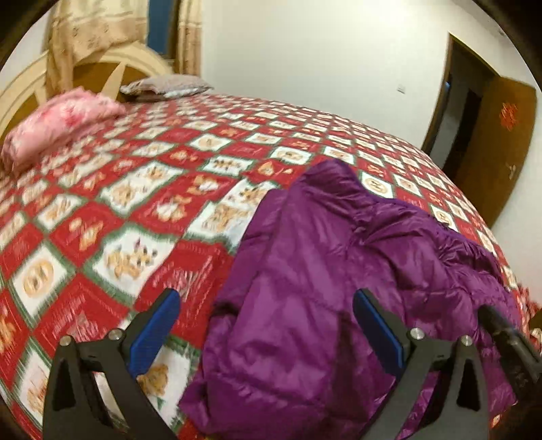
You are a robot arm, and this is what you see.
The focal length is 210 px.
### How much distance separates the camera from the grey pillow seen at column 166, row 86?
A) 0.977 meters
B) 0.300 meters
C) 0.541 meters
A

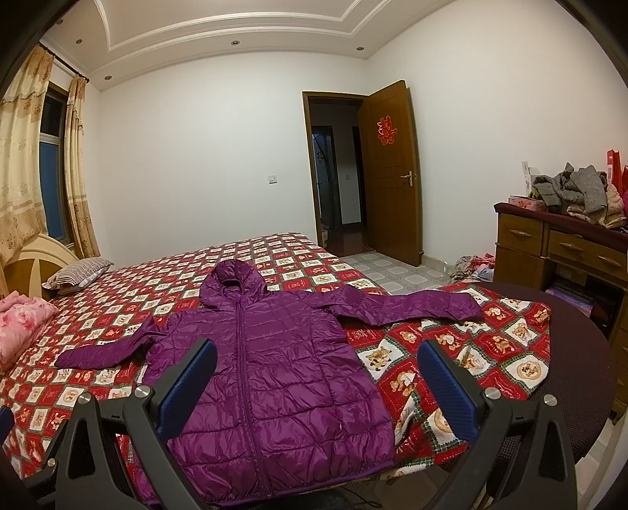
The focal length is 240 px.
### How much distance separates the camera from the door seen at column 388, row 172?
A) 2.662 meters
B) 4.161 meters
A

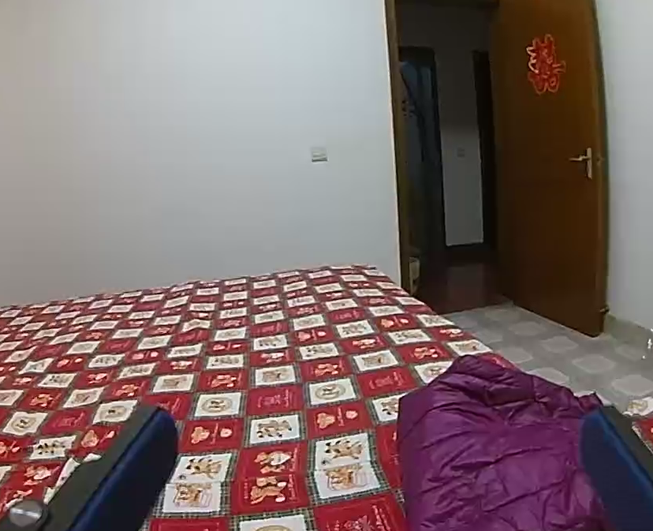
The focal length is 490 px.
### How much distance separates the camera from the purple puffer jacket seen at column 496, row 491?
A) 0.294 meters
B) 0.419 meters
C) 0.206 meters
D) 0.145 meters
B

